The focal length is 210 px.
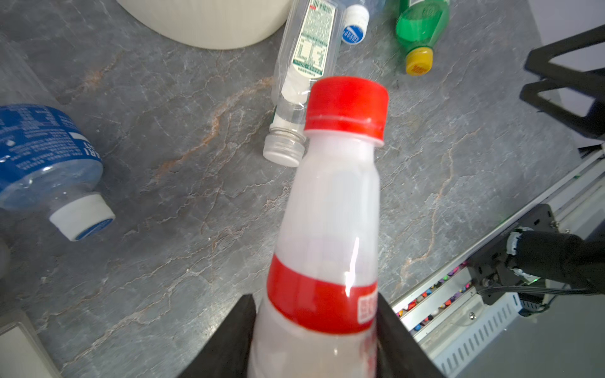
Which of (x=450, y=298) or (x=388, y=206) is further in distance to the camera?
(x=450, y=298)

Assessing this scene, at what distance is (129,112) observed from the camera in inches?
8.22

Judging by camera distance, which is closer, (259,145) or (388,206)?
(259,145)

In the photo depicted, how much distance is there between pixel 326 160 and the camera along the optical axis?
0.239 feet

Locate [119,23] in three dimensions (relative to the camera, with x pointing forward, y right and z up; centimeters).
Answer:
(21.2, -18.7, 15.1)

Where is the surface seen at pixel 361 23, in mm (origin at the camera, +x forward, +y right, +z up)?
(236, 61, 169)

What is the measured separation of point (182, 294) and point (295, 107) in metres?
0.205

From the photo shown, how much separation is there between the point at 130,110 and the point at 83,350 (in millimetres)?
207

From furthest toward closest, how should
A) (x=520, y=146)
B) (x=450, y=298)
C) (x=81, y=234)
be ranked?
(x=520, y=146)
(x=450, y=298)
(x=81, y=234)

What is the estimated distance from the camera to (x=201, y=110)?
0.227 meters

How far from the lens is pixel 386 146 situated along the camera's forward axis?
287 mm

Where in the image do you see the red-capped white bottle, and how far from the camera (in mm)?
[330, 202], 70 mm

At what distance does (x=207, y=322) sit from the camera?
21.5cm

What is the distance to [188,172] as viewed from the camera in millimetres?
219

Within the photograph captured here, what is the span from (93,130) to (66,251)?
0.105m

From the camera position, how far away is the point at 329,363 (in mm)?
64

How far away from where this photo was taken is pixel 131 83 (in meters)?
0.211

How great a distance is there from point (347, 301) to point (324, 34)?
221 millimetres
